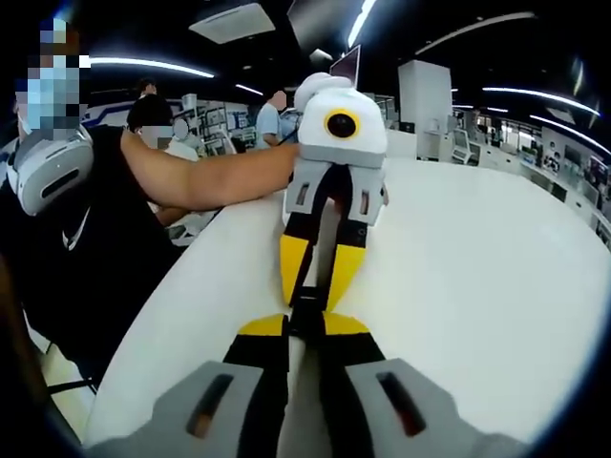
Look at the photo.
Calculate the distance from the table at (476, 267) to the buckle at (308, 314). Report lengths in cm. No need to be exact. Say it as you would aloud.
Answer:
Nineteen centimetres
Does the spot at (365, 165) sit beyond the 7 centimetres mark from the camera? Reply YES or NO.
Answer:
YES
Does the buckle at (308, 314) lie beyond 26 centimetres of the camera? Reply YES or NO.
Answer:
NO
Is the table at (476, 267) farther from the camera than the spot at (404, 163), or is it the other way around?
Answer:
The spot at (404, 163)
